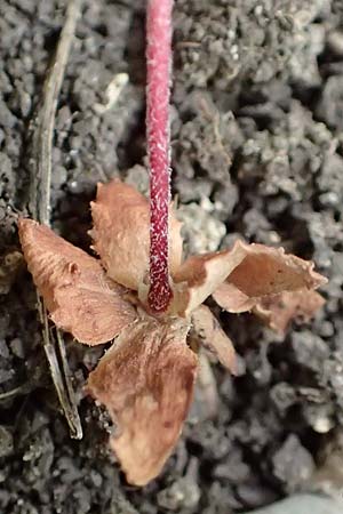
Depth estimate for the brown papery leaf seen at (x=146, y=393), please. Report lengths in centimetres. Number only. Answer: 10
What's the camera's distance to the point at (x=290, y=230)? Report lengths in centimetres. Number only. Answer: 11
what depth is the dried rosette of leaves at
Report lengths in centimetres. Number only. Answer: 10
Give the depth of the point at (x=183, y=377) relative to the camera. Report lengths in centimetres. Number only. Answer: 10
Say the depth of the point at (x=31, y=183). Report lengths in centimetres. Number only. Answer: 11
